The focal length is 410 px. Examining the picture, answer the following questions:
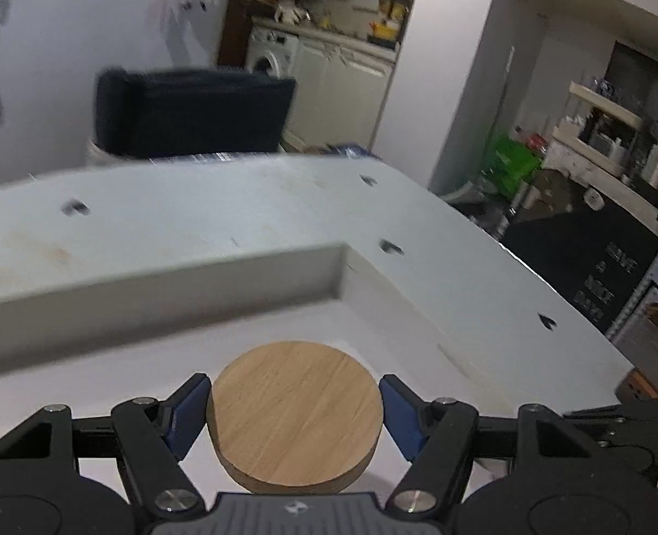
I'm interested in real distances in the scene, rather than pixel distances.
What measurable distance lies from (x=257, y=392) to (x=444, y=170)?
1823mm

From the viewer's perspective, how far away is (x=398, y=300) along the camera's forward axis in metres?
0.305

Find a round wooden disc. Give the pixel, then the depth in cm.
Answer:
(296, 419), 11.9 cm

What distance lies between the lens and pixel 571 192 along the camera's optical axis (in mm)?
1344

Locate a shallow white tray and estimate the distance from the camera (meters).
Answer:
(145, 283), 0.246 meters

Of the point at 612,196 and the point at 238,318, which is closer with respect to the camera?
the point at 238,318

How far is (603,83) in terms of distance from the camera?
1.164 meters

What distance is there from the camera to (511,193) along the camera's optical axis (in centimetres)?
172.7

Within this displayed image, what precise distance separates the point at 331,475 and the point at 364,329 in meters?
0.229

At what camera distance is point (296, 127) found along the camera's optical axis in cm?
249.0

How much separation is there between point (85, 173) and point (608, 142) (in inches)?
62.92

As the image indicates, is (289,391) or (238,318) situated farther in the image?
(238,318)

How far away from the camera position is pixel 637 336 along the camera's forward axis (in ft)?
3.647

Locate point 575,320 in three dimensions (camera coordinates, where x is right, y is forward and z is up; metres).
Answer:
(0.321, 0.452, -0.064)

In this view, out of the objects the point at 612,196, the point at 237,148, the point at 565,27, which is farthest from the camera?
the point at 565,27

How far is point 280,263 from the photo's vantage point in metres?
0.308

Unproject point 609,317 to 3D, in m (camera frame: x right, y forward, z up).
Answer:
(1.057, 1.242, -0.169)

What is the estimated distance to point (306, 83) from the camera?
2.347 meters

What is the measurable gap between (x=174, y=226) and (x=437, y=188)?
1637 millimetres
